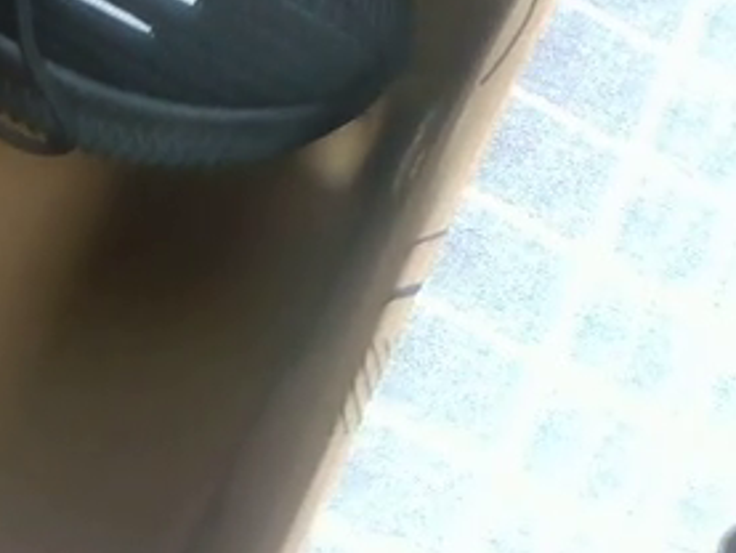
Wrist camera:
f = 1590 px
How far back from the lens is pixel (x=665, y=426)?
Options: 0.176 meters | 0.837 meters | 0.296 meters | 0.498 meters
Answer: 0.498 meters
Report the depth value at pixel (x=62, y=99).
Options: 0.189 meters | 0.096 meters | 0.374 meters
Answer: 0.374 meters
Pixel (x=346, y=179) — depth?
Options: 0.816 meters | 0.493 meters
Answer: 0.493 meters
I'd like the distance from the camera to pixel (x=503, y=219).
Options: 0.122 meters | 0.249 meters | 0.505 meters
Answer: 0.505 meters
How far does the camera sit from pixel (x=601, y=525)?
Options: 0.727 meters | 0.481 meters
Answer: 0.481 meters
